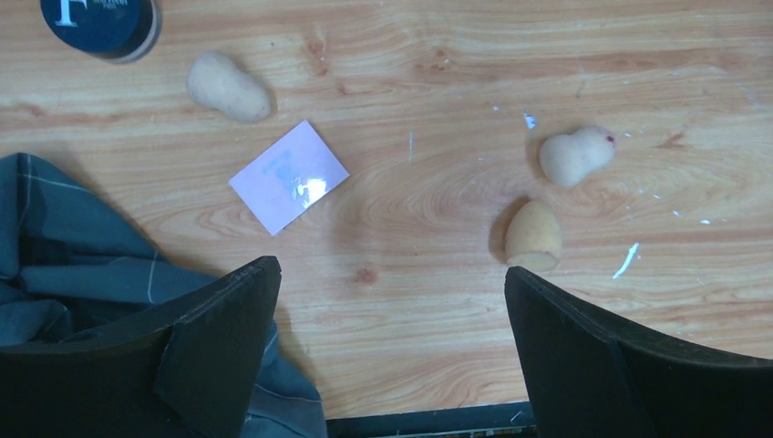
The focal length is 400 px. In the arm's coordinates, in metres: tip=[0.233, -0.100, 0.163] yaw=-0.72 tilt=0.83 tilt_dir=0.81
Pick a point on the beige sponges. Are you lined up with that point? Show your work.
Beige sponges: pixel (533, 235)
Where the gripper would land if lowered straight down: (385, 238)
Error right in the picture ≈ 0.102 m
Error up in the picture ≈ 0.006 m
Picture right, in the arm's axes = (cos(yaw), sin(yaw)) = (cos(-0.72), sin(-0.72)) = (0.752, -0.659)
Picture up, in the arm's axes = (-sin(yaw), cos(yaw)) = (0.659, 0.752)
Move = error right · picture right + error up · picture up = 0.102 · (0.752, -0.659) + 0.006 · (0.659, 0.752) = (0.081, -0.063) m
Target = tip + move = (0.233, -0.100) + (0.081, -0.063) = (0.314, -0.163) m
Distance to move = √(0.081² + (-0.063)²) = 0.103 m
Lined up (within 0.02 m)? 0.103 ≥ 0.02, so no
